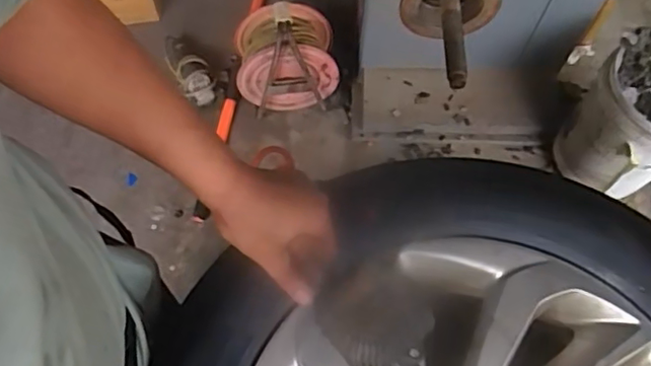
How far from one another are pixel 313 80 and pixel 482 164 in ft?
3.138

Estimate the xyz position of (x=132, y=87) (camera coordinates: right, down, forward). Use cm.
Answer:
(-15.3, -7.5, 46.9)

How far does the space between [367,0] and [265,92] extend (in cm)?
36.2

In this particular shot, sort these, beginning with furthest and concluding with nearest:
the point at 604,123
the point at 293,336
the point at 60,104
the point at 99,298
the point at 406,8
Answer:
the point at 604,123, the point at 406,8, the point at 293,336, the point at 60,104, the point at 99,298

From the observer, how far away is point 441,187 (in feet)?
2.108

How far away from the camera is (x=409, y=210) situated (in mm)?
637

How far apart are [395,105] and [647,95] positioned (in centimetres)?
60.7

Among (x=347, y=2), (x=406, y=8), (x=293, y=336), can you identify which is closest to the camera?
(x=293, y=336)

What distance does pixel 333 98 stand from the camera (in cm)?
171.8

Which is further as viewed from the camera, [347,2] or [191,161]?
[347,2]

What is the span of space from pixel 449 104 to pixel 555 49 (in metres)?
0.320

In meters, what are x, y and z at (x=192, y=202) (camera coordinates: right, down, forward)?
(-0.357, 0.052, 1.587)

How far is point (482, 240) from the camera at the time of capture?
2.067ft

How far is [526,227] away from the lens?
627 millimetres

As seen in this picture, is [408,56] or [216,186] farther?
[408,56]

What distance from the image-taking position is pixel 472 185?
0.646 meters

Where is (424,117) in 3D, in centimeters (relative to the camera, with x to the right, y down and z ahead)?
(27.6, -18.4, 167.8)

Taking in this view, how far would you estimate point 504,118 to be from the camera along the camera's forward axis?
1.688 meters

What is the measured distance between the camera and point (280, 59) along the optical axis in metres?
1.511

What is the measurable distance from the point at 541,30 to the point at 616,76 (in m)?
0.262

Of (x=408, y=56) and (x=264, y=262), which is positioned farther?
(x=408, y=56)

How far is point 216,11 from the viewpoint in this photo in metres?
1.783

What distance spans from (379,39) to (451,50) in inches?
22.42
